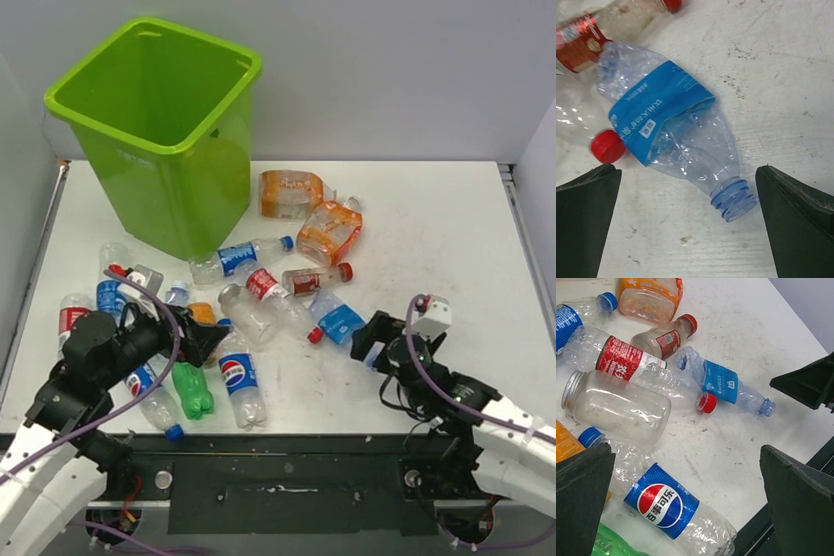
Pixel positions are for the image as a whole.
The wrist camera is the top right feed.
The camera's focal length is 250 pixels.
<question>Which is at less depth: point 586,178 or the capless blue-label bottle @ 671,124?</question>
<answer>point 586,178</answer>
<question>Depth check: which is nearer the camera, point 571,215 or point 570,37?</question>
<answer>point 571,215</answer>
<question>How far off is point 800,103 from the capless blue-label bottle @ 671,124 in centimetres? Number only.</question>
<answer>10.9</answer>
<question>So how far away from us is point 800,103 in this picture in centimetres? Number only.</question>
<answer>21.1</answer>
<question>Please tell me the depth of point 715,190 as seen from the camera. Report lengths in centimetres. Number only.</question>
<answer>19.5</answer>
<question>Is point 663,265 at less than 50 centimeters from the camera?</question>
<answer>Yes</answer>
